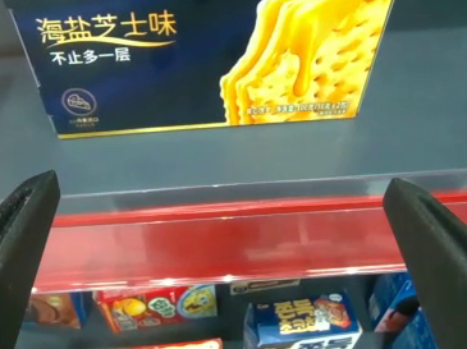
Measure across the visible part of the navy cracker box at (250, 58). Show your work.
Actual span ≈ 20.1 cm
Endpoints: (28, 58), (374, 58)
Span in pixels = 374 − 28 = 346 px
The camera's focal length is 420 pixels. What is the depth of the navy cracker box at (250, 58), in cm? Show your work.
Distance from the camera = focal length × actual span / span in pixels = 420 × 20.1 / 346 = 24.4 cm
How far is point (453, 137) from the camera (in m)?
0.269
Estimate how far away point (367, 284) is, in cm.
62.4
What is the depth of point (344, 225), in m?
0.229
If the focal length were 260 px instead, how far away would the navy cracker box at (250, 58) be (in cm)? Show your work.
Distance from the camera = focal length × actual span / span in pixels = 260 × 20.1 / 346 = 15.1 cm
